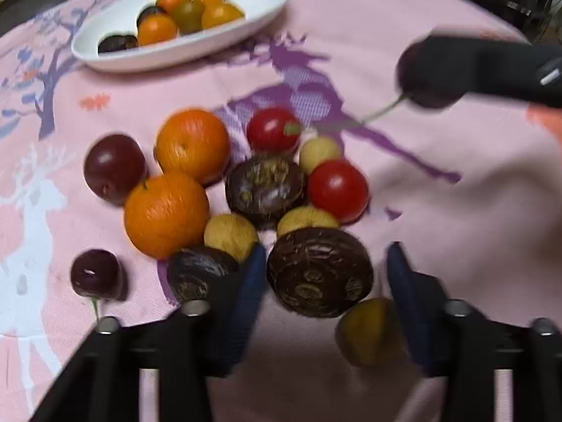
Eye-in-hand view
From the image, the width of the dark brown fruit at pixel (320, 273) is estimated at 4 centimetres.
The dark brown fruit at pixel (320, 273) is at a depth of 10 centimetres.
